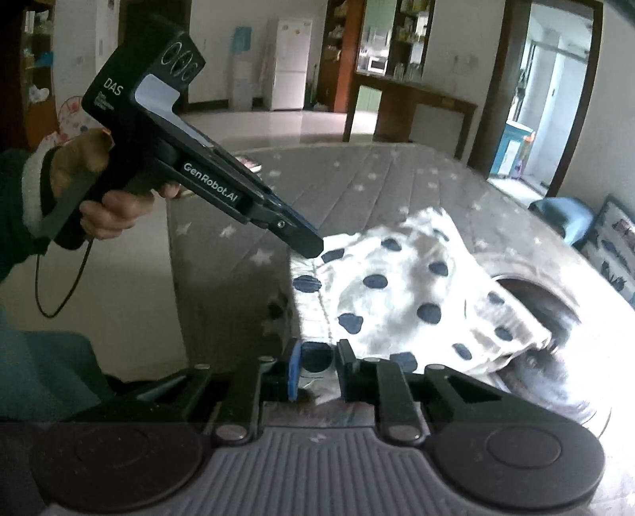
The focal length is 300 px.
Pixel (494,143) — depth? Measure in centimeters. 211.6 centimeters
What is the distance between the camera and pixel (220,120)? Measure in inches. 139.3 inches
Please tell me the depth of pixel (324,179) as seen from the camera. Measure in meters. 0.498 meters
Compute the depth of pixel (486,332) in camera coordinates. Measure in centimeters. 23.0 centimeters
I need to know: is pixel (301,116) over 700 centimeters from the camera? no
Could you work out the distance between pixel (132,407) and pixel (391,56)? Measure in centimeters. 386.6 centimeters
